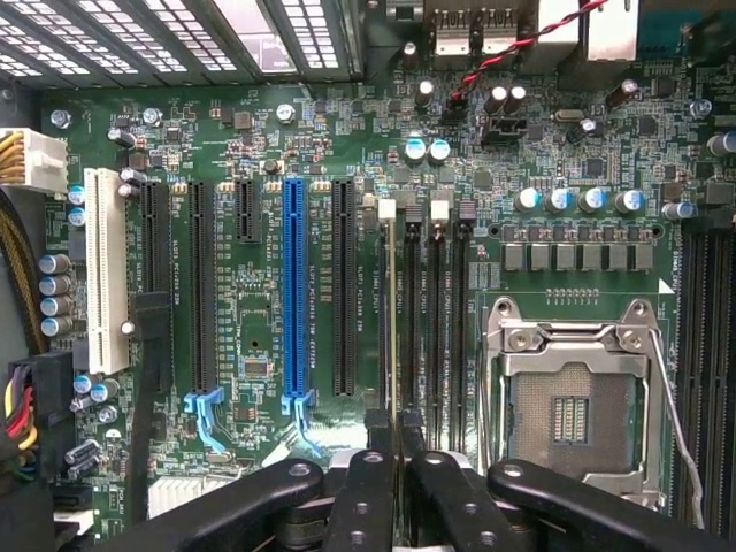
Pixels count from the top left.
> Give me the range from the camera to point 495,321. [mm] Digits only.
190
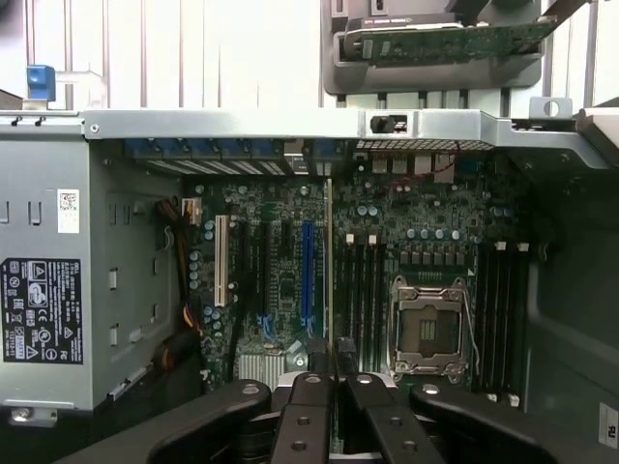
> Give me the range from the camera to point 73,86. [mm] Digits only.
382
